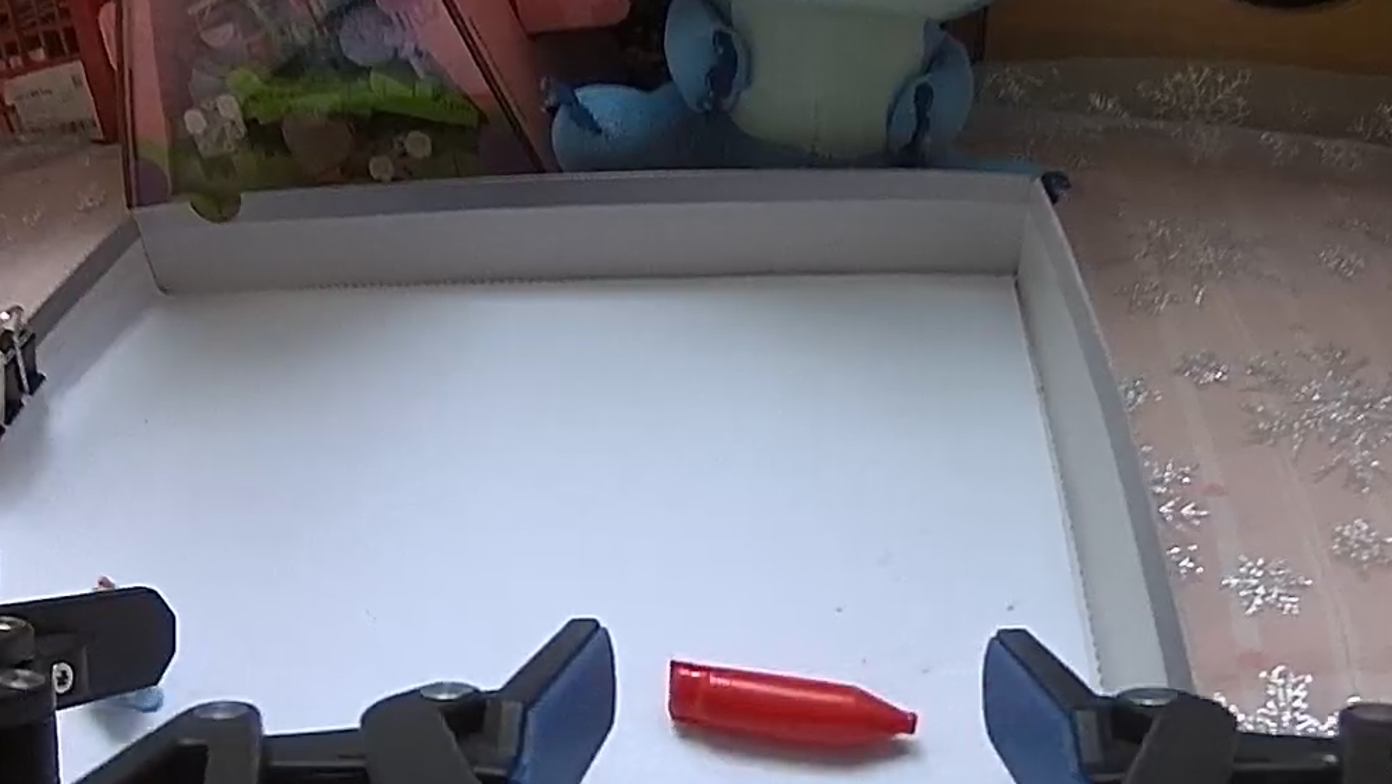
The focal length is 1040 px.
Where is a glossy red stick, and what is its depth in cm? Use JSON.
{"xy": [748, 703], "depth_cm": 18.4}
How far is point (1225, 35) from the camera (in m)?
0.372
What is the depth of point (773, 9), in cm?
29.3
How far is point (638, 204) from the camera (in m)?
0.299
